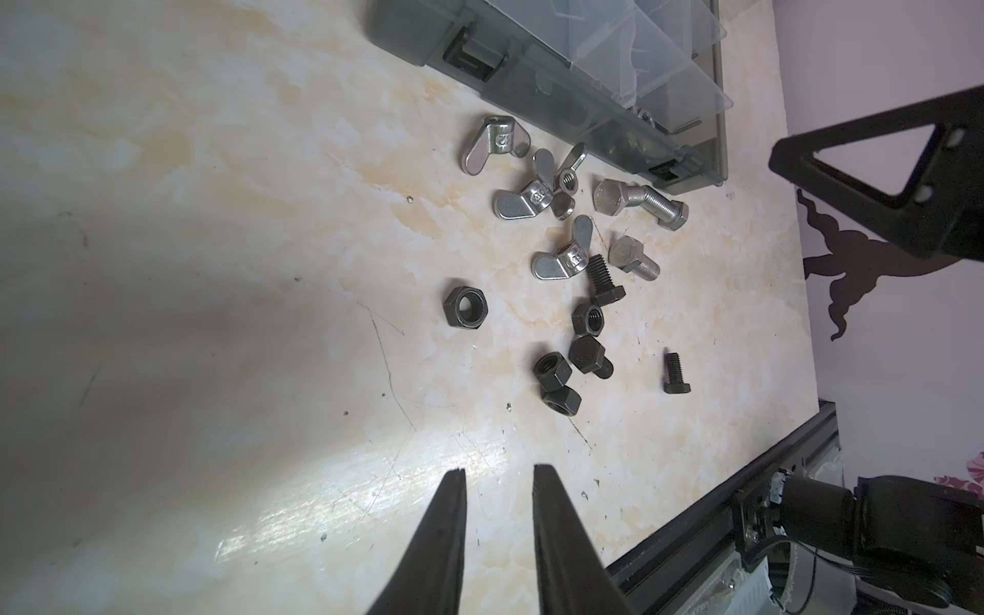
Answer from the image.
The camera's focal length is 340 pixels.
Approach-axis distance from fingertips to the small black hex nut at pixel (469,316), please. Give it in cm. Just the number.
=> 10.1
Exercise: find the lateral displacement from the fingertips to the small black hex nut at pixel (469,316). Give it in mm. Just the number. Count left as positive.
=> 13
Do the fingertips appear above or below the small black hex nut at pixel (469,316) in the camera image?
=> below
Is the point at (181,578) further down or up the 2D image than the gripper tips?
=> down
